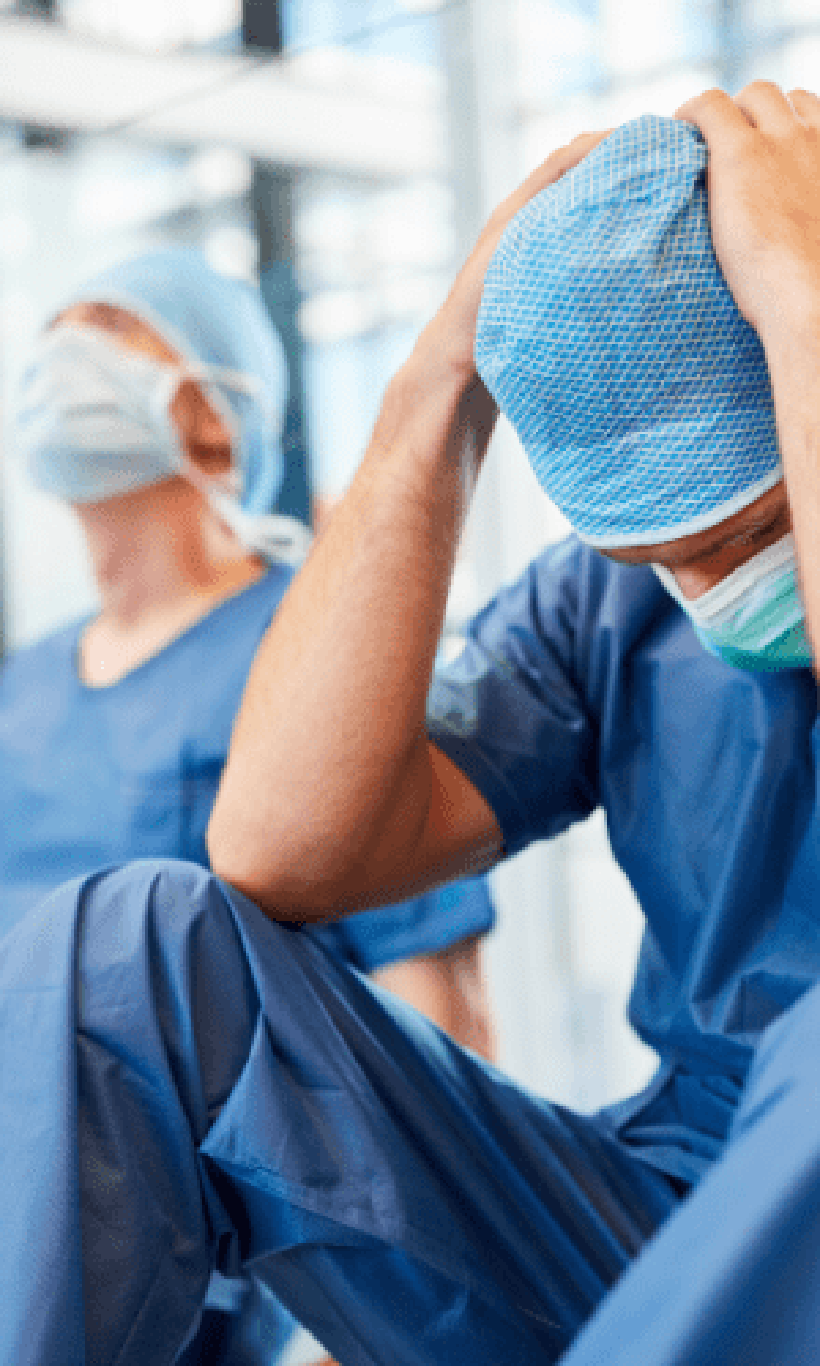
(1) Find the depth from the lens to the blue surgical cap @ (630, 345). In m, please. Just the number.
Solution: 1.235
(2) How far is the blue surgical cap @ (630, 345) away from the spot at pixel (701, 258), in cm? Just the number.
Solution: 6.7
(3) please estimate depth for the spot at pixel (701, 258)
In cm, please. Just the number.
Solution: 124.2
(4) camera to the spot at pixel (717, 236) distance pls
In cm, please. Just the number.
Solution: 124.3
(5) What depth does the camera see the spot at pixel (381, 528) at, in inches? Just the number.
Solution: 57.2
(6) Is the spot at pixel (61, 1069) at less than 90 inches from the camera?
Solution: yes
